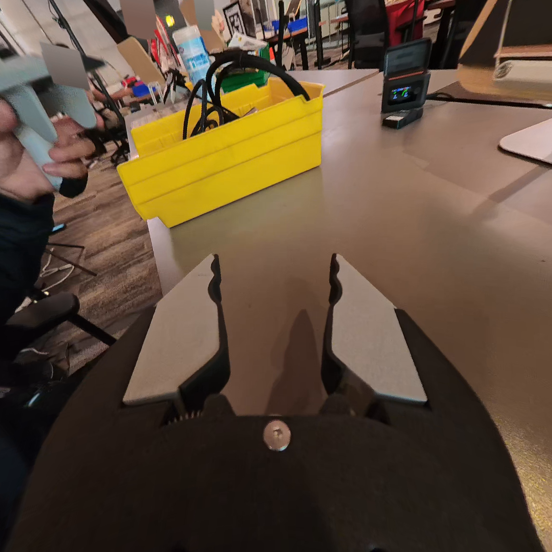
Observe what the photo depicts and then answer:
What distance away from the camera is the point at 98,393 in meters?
0.061

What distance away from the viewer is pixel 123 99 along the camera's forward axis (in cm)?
341.7

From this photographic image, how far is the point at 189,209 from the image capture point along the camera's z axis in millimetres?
344

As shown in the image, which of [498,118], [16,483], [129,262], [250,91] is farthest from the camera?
[129,262]

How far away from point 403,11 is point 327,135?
92.39 inches

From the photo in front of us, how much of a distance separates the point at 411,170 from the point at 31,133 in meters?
0.455

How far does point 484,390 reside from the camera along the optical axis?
0.455ft

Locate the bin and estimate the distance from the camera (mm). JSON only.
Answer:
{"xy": [227, 167], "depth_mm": 321}

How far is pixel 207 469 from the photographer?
0.147ft

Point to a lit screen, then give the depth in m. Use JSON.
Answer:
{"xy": [401, 93], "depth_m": 0.430}

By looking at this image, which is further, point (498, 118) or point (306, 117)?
point (498, 118)

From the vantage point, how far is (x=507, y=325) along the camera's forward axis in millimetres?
159

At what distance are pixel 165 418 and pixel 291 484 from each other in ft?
0.109

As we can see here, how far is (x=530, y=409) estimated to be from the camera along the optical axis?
0.422 feet

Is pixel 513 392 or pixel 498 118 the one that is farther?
pixel 498 118

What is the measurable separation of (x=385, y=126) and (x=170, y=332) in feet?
1.667

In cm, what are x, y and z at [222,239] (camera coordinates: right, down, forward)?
(-7.1, -4.9, 30.7)

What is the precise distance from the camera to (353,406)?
6.8cm

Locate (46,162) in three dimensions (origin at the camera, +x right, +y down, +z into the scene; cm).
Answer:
(-27.2, -13.4, 27.4)
